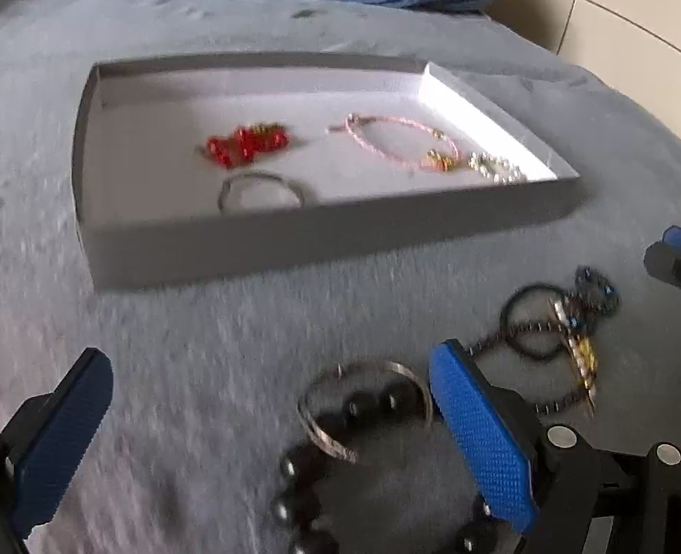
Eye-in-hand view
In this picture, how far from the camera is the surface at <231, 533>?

11.0 centimetres

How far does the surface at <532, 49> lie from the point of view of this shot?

80.1 centimetres

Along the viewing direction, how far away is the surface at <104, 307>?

15.4 centimetres

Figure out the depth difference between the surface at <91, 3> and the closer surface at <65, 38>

13.3 centimetres

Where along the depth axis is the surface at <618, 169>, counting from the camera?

39.3 centimetres

